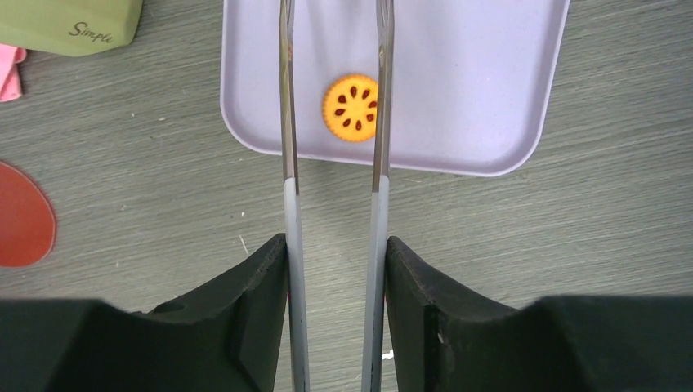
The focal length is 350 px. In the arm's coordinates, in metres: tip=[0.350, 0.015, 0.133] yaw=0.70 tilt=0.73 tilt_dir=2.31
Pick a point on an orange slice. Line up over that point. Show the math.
Orange slice: at (350, 102)
Where the gripper would land: (343, 201)
Offset right in the picture ≈ 0.005 m
Offset up in the picture ≈ 0.071 m
Picture right, in the arm's axes = (cos(yaw), sin(yaw)) = (cos(0.70), sin(0.70)) = (0.765, 0.644)
Picture up, in the arm's axes = (-sin(yaw), cos(yaw)) = (-0.644, 0.765)
Move = offset right × picture right + offset up × picture up = 0.005 × (0.765, 0.644) + 0.071 × (-0.644, 0.765) = (-0.042, 0.058) m
Target = tip + move = (0.350, 0.015) + (-0.042, 0.058) = (0.308, 0.073) m
Distance to move = √((-0.042)² + 0.058²) = 0.072 m
Lined up to begin with (within 0.02 m)? 0.072 ≥ 0.02, so no
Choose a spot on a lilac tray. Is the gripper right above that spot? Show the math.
Lilac tray: at (475, 45)
Where the gripper would land: (343, 201)
Offset right in the picture ≈ 0.090 m
Offset up in the picture ≈ 0.110 m
Picture right, in the arm's axes = (cos(yaw), sin(yaw)) = (cos(0.70), sin(0.70)) = (0.765, 0.644)
Picture up, in the arm's axes = (-sin(yaw), cos(yaw)) = (-0.644, 0.765)
Move = offset right × picture right + offset up × picture up = 0.090 × (0.765, 0.644) + 0.110 × (-0.644, 0.765) = (-0.002, 0.142) m
Target = tip + move = (0.350, 0.015) + (-0.002, 0.142) = (0.348, 0.157) m
Distance to move = √((-0.002)² + 0.142²) = 0.142 m
Lined up (within 0.02 m)? 0.142 ≥ 0.02, so no
